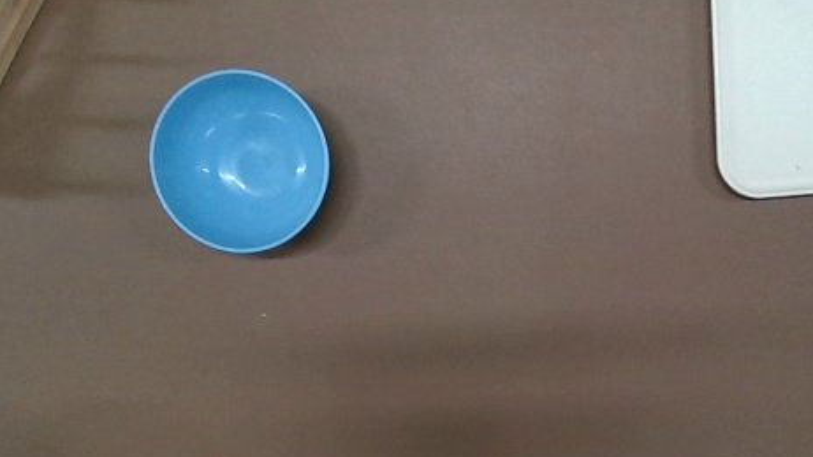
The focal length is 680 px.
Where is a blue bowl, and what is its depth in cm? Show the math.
Location: (240, 148)
Endpoints: (239, 69), (239, 252)
Apparent size = 252 - 69 = 183 px
Real size ~ 13.7 cm
Distance = focal length * real size / apparent size = 680 * 13.7 / 183 = 50.9 cm
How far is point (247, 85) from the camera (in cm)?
50.6
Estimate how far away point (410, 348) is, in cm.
57.0
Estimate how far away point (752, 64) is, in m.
0.536
